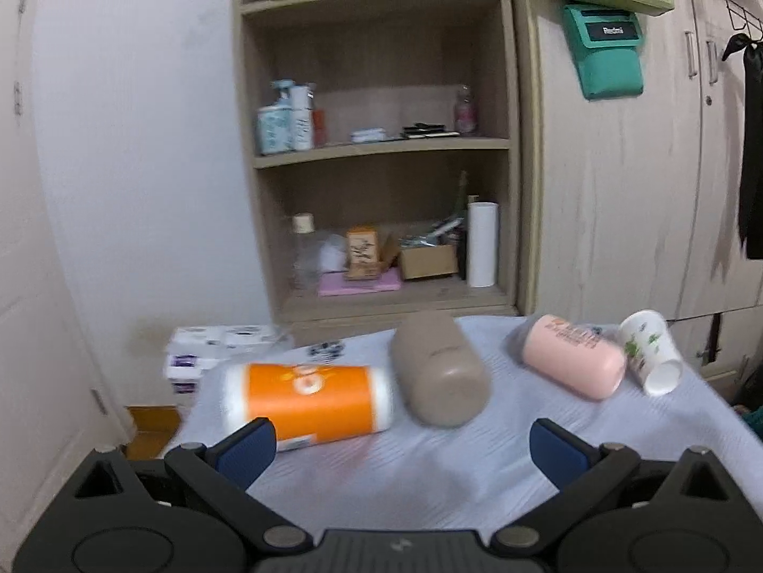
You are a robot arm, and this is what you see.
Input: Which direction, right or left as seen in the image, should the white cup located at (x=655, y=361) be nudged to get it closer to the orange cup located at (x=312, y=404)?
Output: Left.
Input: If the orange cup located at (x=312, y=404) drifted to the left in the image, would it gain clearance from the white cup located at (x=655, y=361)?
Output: Yes.
